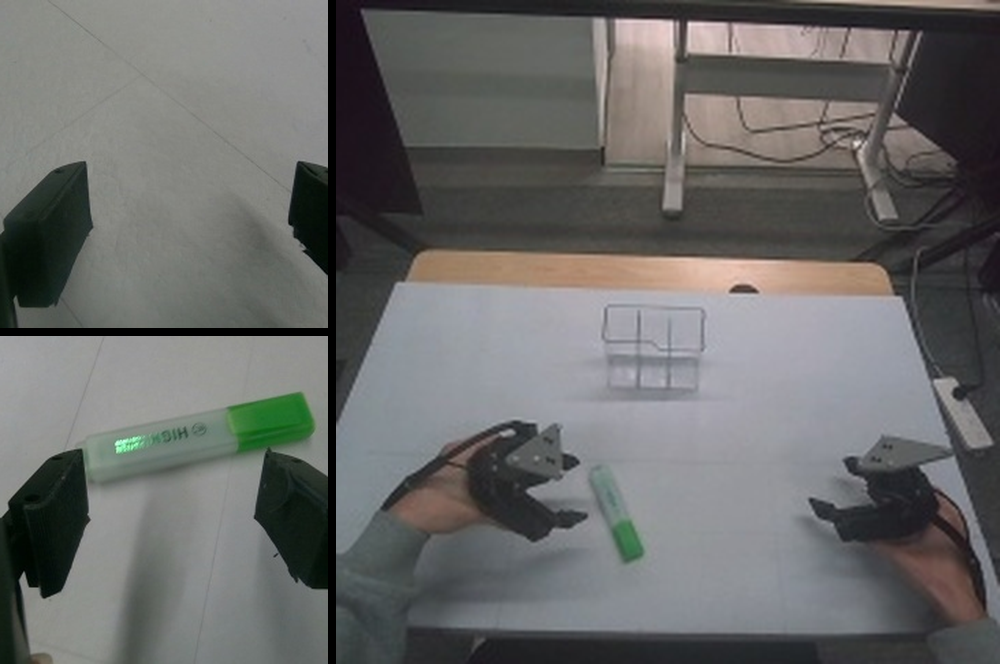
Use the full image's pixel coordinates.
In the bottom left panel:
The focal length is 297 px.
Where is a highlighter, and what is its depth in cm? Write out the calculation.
Pixel: (198, 437)
Opposite edges: (192, 415), (202, 460)
Span in the image = sqrt((202 - 192)^2 + (460 - 415)^2) = 46 px
Physical span: about 2.5 cm
Distance from the camera = focal length * physical span / span in the image = 297 * 2.5 / 46 = 16.1 cm
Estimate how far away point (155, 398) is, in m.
0.166
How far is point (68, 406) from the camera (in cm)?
16.9
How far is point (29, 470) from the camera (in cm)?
16.2
